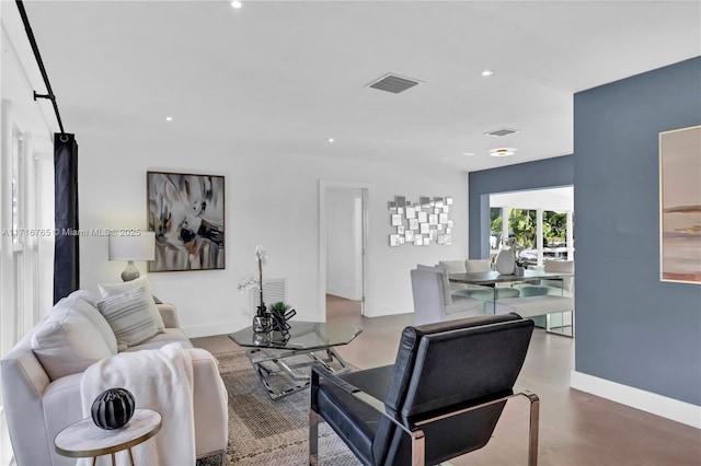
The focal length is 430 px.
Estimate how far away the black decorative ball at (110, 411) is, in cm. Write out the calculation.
Edge pixels: (90, 408), (135, 408)
Physical size ~ 16.6 cm
Apparent size = 135 - 90 = 45 px
Distance = focal length * physical size / apparent size = 430 * 16.6 / 45 = 158.6 cm
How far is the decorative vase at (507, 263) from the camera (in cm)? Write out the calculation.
Edge pixels: (506, 249), (506, 275)
Physical size ~ 32.1 cm
Apparent size = 275 - 249 = 26 px
Distance = focal length * physical size / apparent size = 430 * 32.1 / 26 = 530.9 cm
